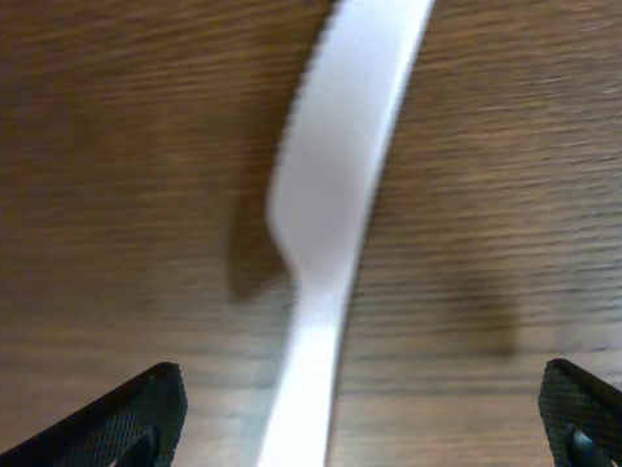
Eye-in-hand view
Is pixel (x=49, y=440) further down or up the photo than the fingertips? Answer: down
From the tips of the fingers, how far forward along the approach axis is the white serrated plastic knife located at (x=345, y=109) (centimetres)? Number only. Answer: 2.6
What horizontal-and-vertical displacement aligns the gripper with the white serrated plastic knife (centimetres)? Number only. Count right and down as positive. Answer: [-0.4, -5.6]
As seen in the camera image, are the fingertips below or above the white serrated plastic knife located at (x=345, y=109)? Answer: below
